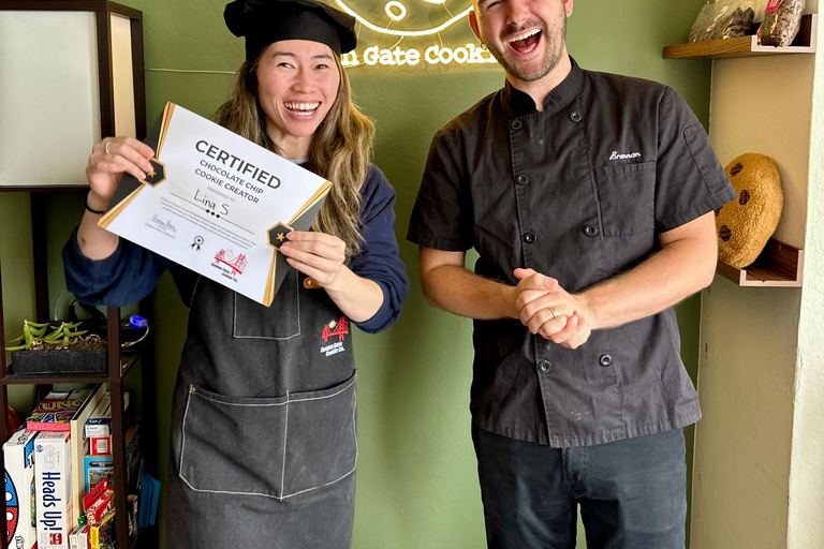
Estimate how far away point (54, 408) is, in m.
2.080
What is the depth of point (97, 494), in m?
2.029
